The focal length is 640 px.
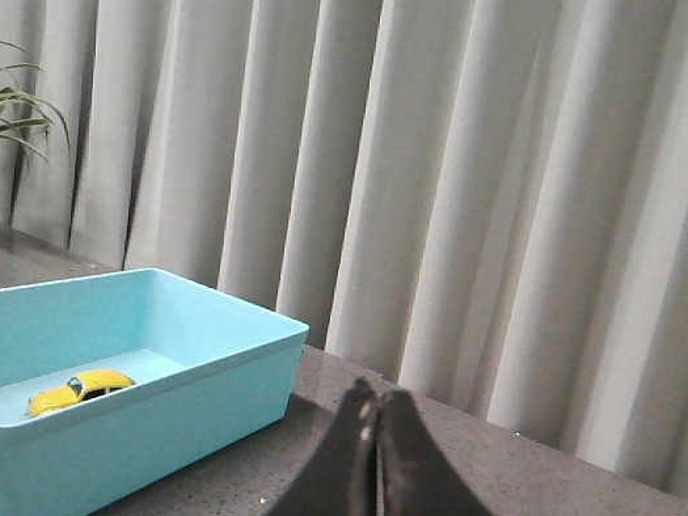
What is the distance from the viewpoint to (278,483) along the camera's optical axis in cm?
56.7

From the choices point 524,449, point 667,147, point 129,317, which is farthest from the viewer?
point 129,317

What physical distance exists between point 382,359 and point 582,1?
0.485m

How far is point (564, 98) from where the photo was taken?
65.7cm

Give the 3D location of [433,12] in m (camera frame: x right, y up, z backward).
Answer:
(0.102, 0.282, -0.735)

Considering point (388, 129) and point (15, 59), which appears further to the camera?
point (15, 59)

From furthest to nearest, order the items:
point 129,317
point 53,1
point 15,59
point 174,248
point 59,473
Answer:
1. point 15,59
2. point 53,1
3. point 174,248
4. point 129,317
5. point 59,473

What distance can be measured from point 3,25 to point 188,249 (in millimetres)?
552

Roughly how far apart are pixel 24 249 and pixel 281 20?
2.092 feet

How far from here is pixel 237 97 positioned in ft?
3.086

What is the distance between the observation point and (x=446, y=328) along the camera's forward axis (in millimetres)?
777

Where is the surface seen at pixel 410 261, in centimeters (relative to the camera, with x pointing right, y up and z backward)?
(8.6, -0.4, -81.6)

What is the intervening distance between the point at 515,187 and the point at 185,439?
0.443 meters

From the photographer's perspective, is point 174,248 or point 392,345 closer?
point 392,345

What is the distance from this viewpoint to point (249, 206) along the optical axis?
35.23 inches

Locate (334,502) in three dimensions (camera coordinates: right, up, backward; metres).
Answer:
(-0.001, -0.028, -0.075)

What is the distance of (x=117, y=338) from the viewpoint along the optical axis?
756 millimetres

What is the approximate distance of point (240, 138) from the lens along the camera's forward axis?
875 millimetres

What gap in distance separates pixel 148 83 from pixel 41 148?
27.7cm

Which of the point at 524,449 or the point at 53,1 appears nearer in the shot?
the point at 524,449

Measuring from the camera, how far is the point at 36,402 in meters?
0.592

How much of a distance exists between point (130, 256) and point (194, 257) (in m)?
0.170

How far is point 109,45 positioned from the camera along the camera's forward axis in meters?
1.014
